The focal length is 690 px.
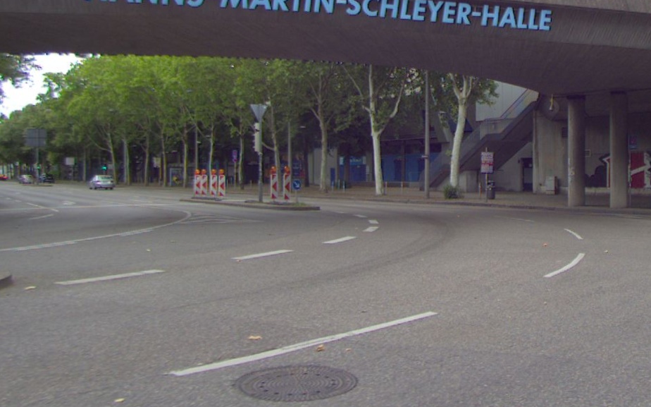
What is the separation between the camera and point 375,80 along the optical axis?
2164 inches

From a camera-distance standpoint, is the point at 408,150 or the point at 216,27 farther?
the point at 408,150

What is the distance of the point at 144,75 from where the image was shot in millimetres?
71962

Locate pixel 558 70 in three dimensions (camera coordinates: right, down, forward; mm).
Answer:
(9561, -5227, 27298)

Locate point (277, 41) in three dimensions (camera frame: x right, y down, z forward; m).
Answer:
(-1.51, -5.07, 23.02)

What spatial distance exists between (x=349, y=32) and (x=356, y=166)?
54.0 metres

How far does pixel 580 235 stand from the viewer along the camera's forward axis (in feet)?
47.6

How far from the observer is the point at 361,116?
167ft

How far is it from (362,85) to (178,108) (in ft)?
103

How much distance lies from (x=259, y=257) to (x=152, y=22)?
35.7 ft

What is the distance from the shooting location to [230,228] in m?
16.8

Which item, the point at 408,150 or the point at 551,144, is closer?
the point at 551,144

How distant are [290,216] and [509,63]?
36.8 feet

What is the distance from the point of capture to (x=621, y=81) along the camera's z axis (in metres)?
29.2

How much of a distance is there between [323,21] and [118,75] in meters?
60.9

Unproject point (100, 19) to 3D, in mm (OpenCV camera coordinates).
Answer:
(-5900, -4748, 19618)

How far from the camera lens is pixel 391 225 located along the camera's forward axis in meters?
17.5

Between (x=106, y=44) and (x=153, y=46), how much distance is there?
4.54ft

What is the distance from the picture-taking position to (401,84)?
53.7m

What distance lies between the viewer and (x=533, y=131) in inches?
1798

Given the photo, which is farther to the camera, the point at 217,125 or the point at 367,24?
the point at 217,125

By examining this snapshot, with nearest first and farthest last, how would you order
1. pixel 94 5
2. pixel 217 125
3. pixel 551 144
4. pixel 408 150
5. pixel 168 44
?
1. pixel 94 5
2. pixel 168 44
3. pixel 551 144
4. pixel 408 150
5. pixel 217 125

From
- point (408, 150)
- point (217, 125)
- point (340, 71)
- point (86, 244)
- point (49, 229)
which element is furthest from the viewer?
point (217, 125)
